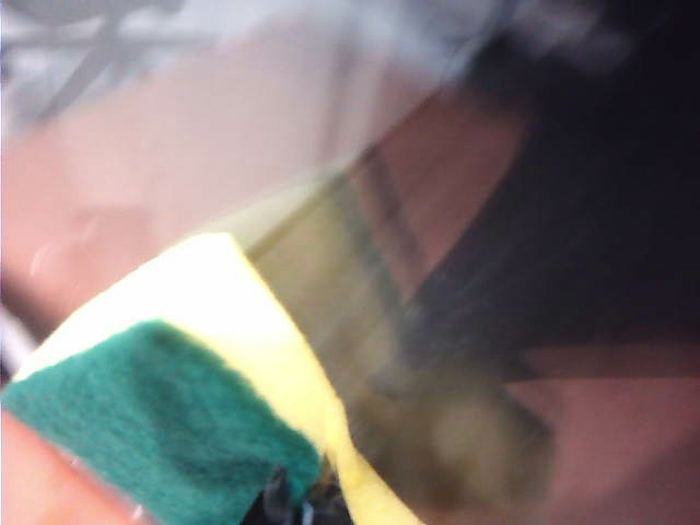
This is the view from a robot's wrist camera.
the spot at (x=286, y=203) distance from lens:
447 millimetres
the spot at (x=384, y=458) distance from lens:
329 millimetres
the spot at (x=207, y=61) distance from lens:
549 millimetres
